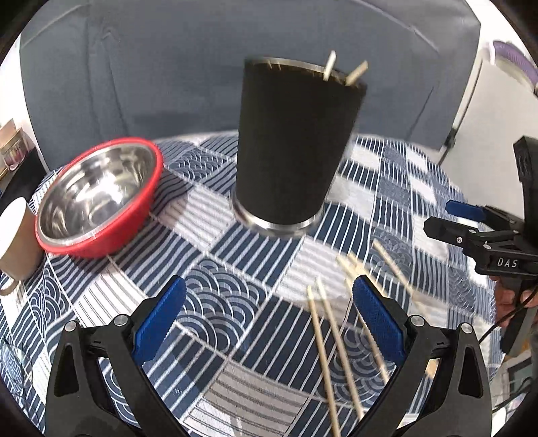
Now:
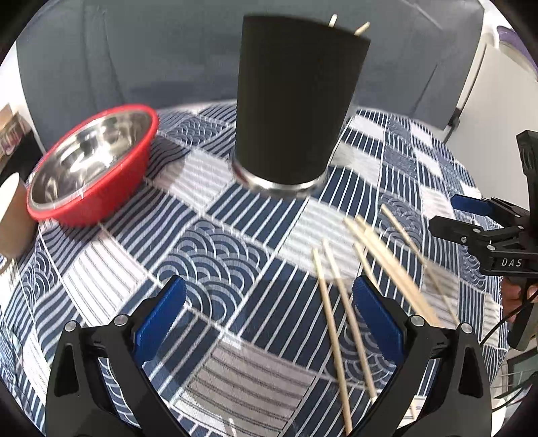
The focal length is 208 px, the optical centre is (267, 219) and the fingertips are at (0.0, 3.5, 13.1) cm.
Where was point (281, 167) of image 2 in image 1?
[279, 208]
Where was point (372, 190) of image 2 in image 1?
[365, 225]
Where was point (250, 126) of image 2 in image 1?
[250, 169]
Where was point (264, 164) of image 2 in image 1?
[263, 205]
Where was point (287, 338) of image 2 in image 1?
[283, 366]
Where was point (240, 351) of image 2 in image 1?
[242, 376]
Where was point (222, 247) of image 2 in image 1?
[224, 285]
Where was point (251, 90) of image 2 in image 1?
[251, 138]
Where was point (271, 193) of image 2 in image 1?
[269, 233]
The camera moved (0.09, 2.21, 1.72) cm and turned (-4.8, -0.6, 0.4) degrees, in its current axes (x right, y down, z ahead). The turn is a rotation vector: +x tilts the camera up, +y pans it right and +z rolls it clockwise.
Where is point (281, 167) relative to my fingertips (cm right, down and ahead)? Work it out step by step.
Same point in image 1: (279, 208)
Lens distortion: too large to triangulate
Estimated depth: about 18.4 cm
Right of the camera = (x - centre x) * depth / focal length = (281 - 267) * 18.4 / 208 = 1.2 cm
Down from the camera = (y - centre y) * depth / focal length = (167 - 219) * 18.4 / 208 = -4.6 cm
Offset = (right, down, depth) - fingertips = (1.2, -4.6, 18.4) - (0.0, 3.5, 13.1) = (1.2, -8.1, 5.3) cm
Would the fingertips close on that exact spot? no
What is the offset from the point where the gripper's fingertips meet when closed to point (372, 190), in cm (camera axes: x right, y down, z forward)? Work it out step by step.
Same point in image 1: (365, 225)
Lens distortion: too large to triangulate
Estimated depth: about 23.3 cm
Right of the camera: about 13.0 cm
Down from the camera: about -3.6 cm
Offset = (right, down, depth) - fingertips = (13.0, -3.6, 23.3) - (0.0, 3.5, 13.1) = (13.0, -7.1, 10.2) cm
Would the fingertips close on that exact spot? no
